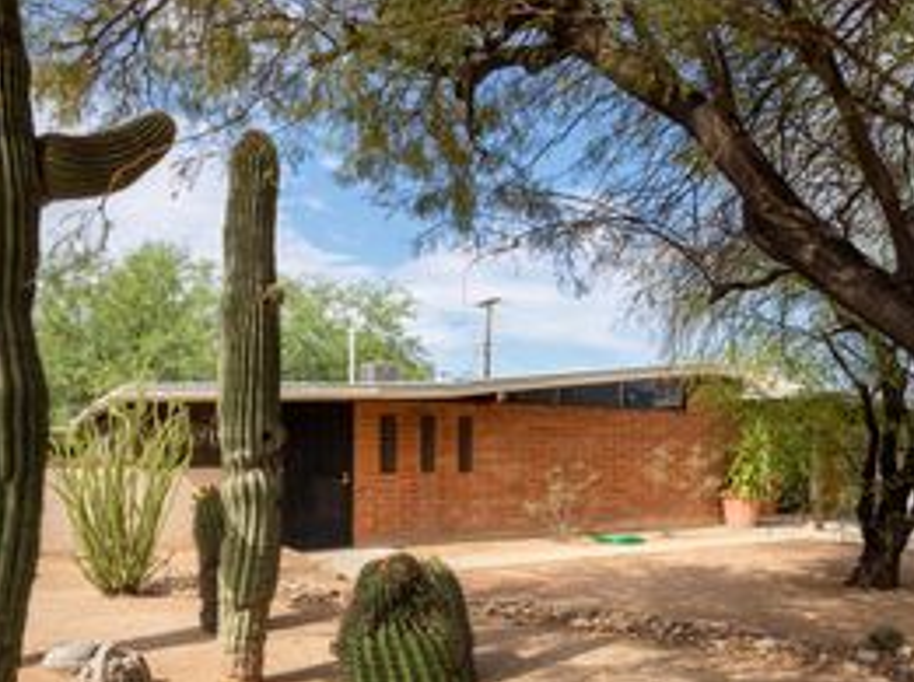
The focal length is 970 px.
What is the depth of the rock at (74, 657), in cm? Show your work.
Opposite edges: (39, 665), (101, 643)
Physical size ~ 43.0 cm
Apparent size = sqrt((101 - 39)**2 + (665 - 643)**2) = 66 px
Distance = focal length * physical size / apparent size = 970 * 43.0 / 66 = 632.0 cm
